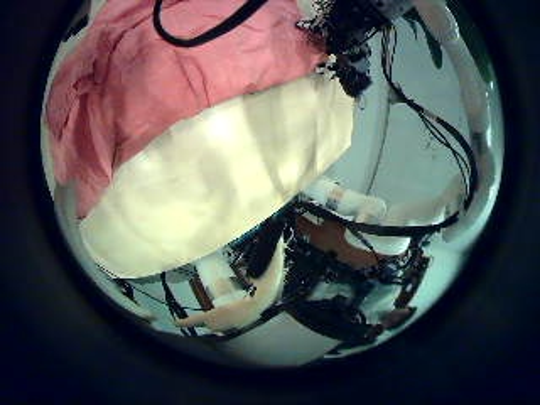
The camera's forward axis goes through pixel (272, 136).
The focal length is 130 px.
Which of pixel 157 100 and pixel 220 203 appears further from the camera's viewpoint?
pixel 220 203

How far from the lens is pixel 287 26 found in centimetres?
22.4

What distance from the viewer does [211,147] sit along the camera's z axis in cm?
20.0

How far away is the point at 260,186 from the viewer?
0.289 metres

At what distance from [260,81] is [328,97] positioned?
27.8 cm

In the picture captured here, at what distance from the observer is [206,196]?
20.8 cm

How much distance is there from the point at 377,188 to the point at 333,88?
1.223 meters

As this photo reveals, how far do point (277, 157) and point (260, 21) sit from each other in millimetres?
287

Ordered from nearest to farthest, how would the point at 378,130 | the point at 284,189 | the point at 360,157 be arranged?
the point at 284,189 → the point at 378,130 → the point at 360,157

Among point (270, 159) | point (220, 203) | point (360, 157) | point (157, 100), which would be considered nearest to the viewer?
point (157, 100)

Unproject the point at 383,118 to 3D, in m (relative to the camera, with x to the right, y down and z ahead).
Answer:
(0.877, -0.139, 0.789)

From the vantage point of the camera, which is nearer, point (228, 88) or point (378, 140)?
point (228, 88)

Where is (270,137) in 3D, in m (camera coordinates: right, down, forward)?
(-0.003, 0.002, 0.276)

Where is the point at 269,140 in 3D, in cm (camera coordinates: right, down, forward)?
(-0.6, 0.9, 27.5)

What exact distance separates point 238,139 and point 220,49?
5.86 inches

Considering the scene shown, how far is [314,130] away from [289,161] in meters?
0.127

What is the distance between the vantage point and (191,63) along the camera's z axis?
0.384ft

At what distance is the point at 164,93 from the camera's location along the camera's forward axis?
109mm

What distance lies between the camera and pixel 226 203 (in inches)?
9.39

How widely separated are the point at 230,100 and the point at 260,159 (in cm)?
13.7

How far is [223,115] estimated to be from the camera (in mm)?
202

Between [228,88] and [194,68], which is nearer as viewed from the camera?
[194,68]

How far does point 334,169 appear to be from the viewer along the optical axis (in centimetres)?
133.7
